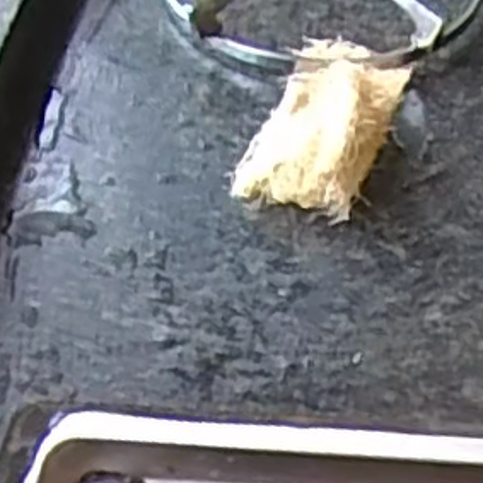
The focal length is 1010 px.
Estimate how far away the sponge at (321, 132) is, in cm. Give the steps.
Endpoints: (351, 41), (270, 205)
True size: about 10.8 cm
Size in the image = sqrt((351 - 270)^2 + (205 - 41)^2) = 183 px
Distance = focal length * true size / size in the image = 1010 * 10.8 / 183 = 59.6 cm
